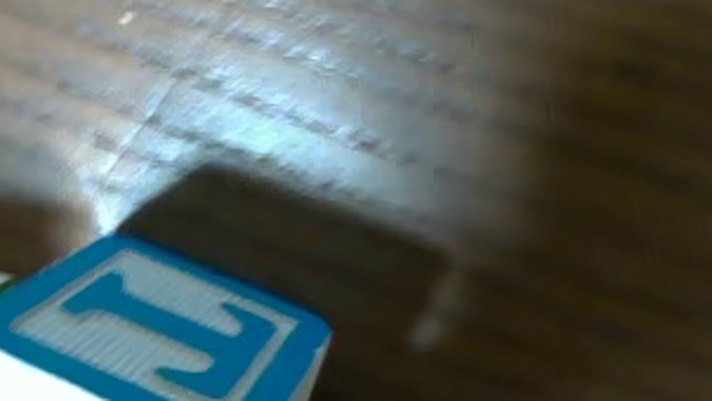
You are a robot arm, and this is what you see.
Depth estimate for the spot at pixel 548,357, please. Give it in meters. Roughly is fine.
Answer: Approximately 0.08 meters.
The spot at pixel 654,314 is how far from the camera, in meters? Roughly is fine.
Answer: I'd estimate 0.08 meters.
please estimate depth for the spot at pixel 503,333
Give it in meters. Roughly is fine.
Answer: Close to 0.08 meters.
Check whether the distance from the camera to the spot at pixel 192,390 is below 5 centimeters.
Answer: No
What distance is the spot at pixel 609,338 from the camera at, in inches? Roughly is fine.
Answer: It's 3 inches away.
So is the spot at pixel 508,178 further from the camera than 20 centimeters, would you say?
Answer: No
